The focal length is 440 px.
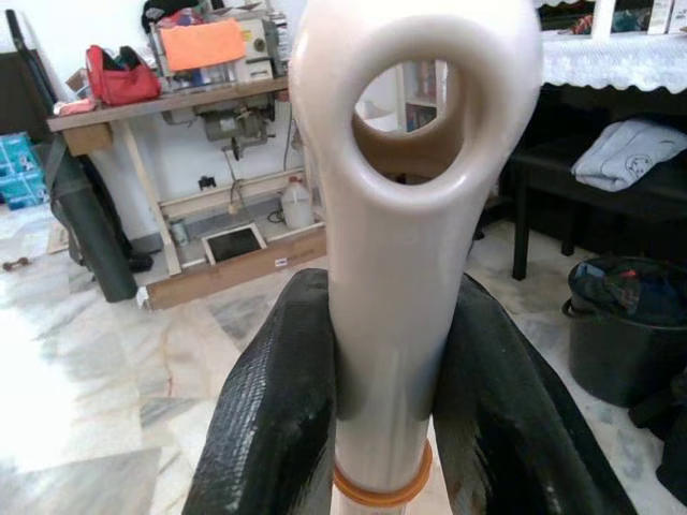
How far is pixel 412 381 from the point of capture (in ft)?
0.24

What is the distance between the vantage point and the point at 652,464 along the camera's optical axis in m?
0.94

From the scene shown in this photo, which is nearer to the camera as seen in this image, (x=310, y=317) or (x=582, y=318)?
(x=310, y=317)

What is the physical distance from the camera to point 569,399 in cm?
6.3

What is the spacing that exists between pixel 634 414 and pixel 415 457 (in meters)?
1.17

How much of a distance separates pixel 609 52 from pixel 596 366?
0.81m

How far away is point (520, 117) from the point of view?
62mm

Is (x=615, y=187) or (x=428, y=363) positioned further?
(x=615, y=187)

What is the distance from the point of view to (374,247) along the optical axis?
0.06 metres

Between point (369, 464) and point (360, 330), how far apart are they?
38mm

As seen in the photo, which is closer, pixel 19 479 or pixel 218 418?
pixel 218 418

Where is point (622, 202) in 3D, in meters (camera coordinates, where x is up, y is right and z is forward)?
(0.141, 0.695, 1.105)

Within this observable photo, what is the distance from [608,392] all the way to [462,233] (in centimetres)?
120.5

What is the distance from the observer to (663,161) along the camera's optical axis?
111.9 cm

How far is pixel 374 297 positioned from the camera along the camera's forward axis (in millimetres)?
63

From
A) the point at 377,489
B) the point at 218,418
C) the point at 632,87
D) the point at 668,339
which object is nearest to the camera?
the point at 218,418

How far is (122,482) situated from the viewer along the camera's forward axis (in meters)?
1.05

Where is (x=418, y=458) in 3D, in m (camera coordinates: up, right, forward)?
(-0.043, 0.015, 0.093)

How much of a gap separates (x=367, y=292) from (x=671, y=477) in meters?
1.14

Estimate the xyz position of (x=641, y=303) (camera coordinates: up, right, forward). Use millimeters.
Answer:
(-103, 653, 971)

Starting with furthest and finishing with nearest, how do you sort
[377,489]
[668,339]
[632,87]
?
1. [632,87]
2. [668,339]
3. [377,489]

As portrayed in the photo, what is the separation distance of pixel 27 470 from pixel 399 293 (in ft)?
4.75

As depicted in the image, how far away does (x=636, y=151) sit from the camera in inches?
42.85
